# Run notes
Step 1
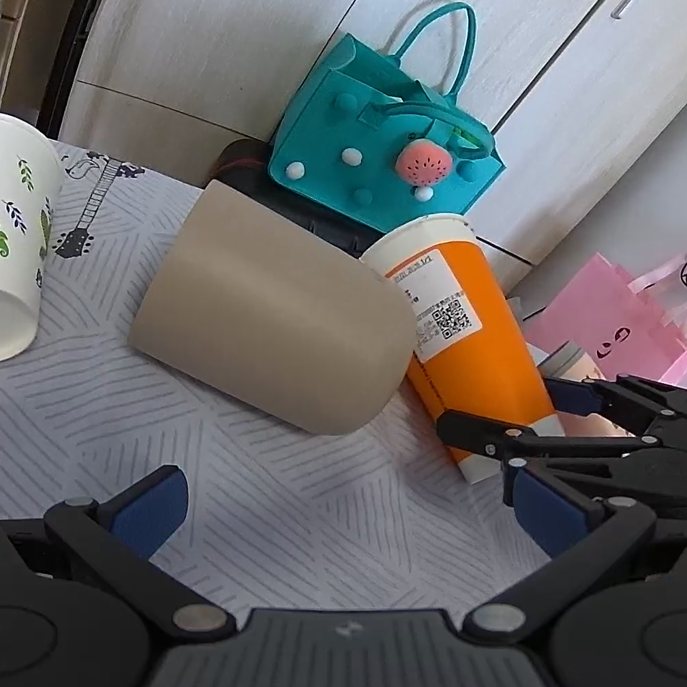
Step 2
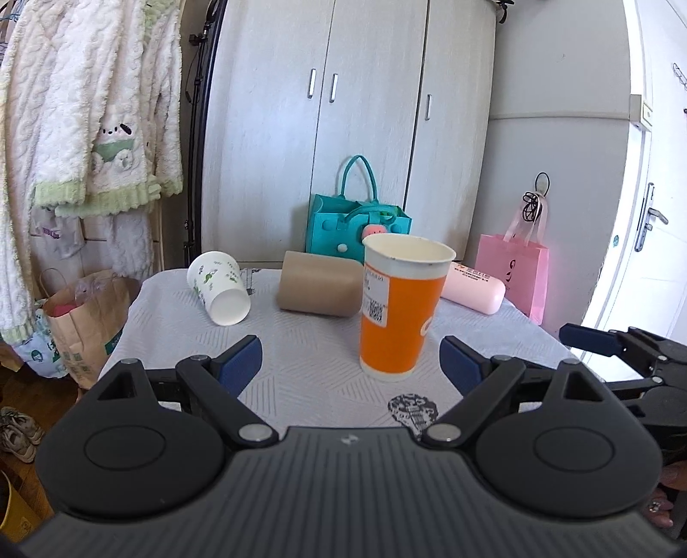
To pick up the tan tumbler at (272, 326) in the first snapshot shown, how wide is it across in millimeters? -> ~71 mm
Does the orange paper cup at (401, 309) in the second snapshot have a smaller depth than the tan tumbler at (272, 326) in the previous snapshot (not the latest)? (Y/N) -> N
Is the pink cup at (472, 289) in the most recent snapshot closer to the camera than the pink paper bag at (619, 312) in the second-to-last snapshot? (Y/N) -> Y
